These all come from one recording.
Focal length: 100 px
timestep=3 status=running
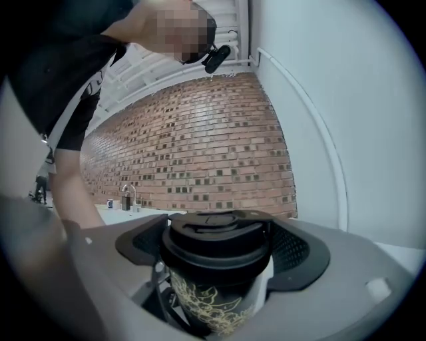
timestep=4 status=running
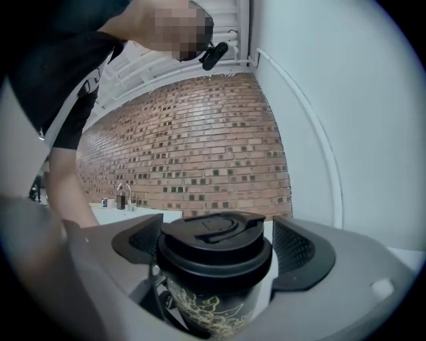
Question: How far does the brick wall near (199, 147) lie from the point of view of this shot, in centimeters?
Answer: 81 centimetres

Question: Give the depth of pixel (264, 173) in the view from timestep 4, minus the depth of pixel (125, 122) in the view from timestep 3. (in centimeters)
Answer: -44 centimetres

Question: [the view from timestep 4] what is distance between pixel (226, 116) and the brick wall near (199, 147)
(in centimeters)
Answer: 38 centimetres

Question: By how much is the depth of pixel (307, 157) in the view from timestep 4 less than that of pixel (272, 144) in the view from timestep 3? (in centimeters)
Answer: 27 centimetres

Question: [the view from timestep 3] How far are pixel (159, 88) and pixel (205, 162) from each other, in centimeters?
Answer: 146 centimetres

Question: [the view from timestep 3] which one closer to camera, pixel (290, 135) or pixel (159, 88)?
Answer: pixel (290, 135)

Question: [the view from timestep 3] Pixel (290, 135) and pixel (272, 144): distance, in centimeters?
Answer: 15 centimetres

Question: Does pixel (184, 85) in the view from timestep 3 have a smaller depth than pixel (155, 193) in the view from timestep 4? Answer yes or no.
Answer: no

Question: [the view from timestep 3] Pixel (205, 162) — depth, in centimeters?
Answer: 78 centimetres

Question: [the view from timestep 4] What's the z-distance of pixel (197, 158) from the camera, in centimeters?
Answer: 79 centimetres

